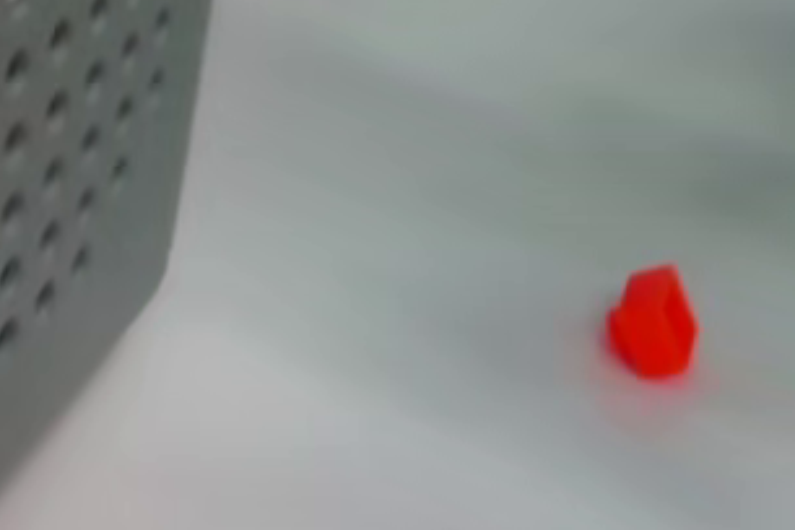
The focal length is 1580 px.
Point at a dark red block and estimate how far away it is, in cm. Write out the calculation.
Location: (653, 326)
Edges: (633, 277), (672, 376)
Size in the image = √((672 - 633)² + (376 - 277)²) = 106 px
Physical size ≈ 2.0 cm
Depth = focal length × physical size / size in the image = 1580 × 2.0 / 106 = 29.8 cm
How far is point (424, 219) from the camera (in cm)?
33.4
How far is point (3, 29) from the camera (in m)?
0.185
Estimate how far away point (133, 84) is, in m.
0.229
